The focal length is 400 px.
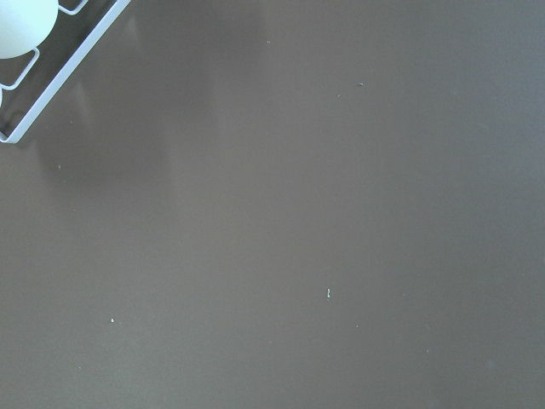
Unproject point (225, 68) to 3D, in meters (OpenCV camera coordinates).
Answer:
(-0.044, -0.128, 0.367)

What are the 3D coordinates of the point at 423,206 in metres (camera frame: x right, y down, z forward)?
(0.141, 0.000, 0.371)

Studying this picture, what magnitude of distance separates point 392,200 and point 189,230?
7.67 inches

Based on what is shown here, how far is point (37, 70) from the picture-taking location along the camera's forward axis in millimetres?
373

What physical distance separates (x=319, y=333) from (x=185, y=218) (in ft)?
0.561

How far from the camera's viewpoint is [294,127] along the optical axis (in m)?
0.369

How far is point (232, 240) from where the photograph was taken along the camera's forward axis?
38.0cm

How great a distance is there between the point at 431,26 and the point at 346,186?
0.162 m

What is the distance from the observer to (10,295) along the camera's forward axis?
391 mm

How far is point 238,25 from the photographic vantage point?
1.196ft

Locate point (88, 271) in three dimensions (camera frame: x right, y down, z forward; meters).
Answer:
(-0.180, 0.063, 0.387)

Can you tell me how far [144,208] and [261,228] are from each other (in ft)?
0.375

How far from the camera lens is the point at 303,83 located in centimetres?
36.5

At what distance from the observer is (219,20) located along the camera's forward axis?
36.5cm

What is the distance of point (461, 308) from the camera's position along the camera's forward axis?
14.90 inches

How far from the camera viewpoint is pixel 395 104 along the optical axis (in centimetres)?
36.3

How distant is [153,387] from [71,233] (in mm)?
172

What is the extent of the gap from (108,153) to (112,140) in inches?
0.54
